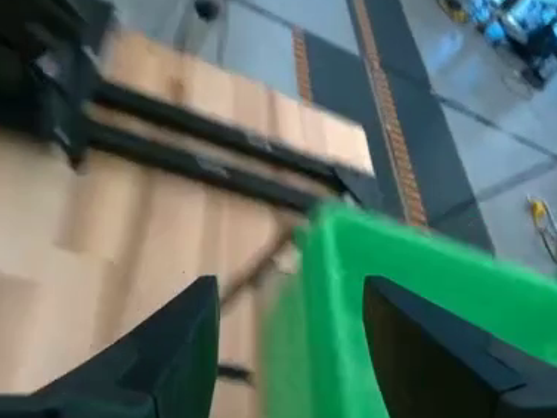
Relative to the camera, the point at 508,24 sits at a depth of 3.82 meters.
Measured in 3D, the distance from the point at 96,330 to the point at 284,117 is 0.32 meters.
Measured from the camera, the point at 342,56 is 2.51 meters away.
